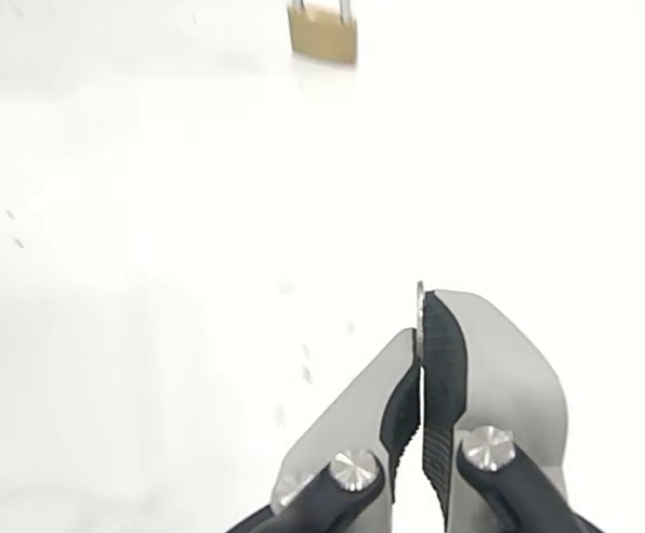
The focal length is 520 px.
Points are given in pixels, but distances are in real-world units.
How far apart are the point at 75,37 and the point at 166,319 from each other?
23.9 centimetres

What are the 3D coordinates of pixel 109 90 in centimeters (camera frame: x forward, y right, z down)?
(36.8, -13.6, -11.5)

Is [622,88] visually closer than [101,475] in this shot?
No

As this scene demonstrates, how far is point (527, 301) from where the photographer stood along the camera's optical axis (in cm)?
27.5

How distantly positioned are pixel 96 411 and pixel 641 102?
1.290 feet

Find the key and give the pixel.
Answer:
(421, 297)

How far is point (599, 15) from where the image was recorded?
1.286 ft

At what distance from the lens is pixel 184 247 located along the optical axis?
0.991ft

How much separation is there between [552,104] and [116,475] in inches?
13.60

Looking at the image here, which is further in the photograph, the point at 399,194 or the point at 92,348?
the point at 399,194

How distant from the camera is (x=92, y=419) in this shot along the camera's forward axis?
0.256m

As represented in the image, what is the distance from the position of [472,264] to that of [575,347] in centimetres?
7.2

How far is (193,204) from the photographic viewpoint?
0.317m

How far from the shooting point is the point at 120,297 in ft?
0.947

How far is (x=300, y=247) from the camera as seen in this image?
298 millimetres

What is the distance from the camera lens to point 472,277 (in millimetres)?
284

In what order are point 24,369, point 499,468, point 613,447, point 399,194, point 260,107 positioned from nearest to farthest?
1. point 499,468
2. point 613,447
3. point 24,369
4. point 399,194
5. point 260,107

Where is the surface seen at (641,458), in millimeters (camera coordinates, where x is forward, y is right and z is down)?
(228, 160, 95)
